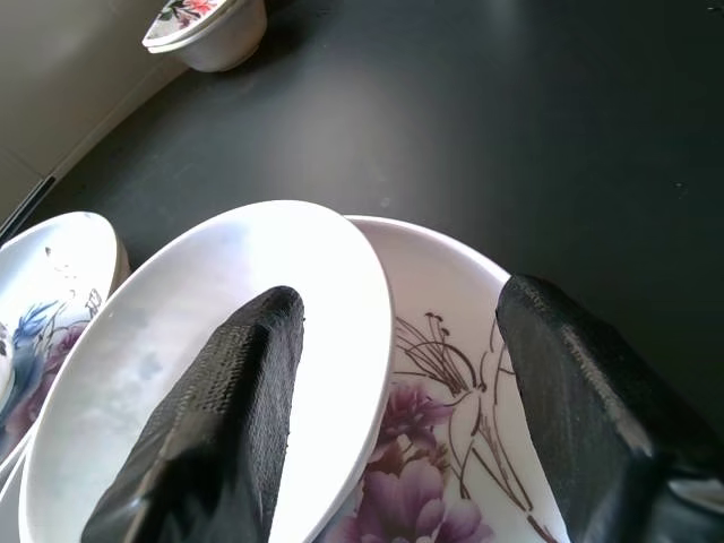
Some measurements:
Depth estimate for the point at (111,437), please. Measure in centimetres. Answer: about 16.9 cm
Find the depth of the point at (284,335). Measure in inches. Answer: about 3.4 in
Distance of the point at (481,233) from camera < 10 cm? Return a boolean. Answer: false
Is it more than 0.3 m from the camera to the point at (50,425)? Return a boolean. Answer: false
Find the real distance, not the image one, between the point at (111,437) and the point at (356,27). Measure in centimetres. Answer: about 35.0 cm
